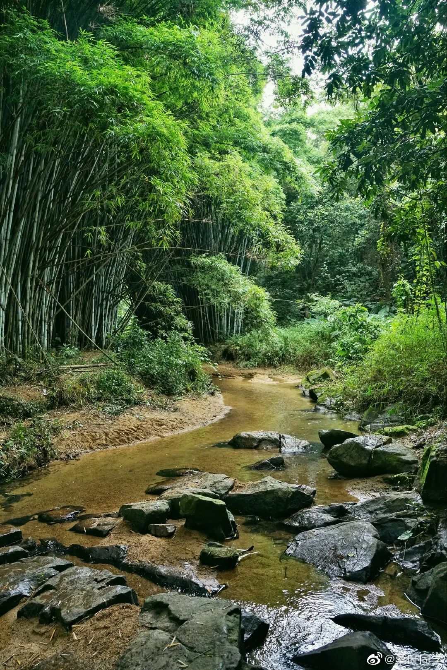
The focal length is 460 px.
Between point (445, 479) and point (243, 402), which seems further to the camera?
point (243, 402)

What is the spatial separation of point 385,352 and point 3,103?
5.51m

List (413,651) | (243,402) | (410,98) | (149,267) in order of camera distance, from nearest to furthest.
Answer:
(413,651) → (410,98) → (243,402) → (149,267)

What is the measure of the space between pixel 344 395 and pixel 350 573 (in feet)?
14.5

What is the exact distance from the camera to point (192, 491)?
337cm

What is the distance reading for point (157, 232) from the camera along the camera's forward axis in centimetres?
705

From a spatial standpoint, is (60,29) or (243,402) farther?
(243,402)

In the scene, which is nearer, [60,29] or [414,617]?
[414,617]

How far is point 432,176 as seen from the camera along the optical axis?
2.83m

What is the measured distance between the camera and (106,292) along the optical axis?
8.18 meters

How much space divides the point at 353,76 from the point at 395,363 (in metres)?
3.84

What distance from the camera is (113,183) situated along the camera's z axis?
19.8ft

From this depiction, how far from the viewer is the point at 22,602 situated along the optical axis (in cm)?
222

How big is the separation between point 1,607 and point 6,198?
4523mm

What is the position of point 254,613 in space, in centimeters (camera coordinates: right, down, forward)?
(14, 128, 212)

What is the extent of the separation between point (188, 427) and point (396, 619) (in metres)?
4.17

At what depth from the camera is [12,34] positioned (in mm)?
4660

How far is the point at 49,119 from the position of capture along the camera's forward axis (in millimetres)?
5172

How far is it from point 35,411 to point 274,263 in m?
7.63

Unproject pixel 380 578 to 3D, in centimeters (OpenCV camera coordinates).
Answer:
(81, 126, 239)

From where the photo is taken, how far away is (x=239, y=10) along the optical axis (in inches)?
324

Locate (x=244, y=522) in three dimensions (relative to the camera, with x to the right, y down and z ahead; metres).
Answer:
(0.15, 1.29, 3.18)

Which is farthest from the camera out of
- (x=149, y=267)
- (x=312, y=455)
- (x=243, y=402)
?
(x=149, y=267)
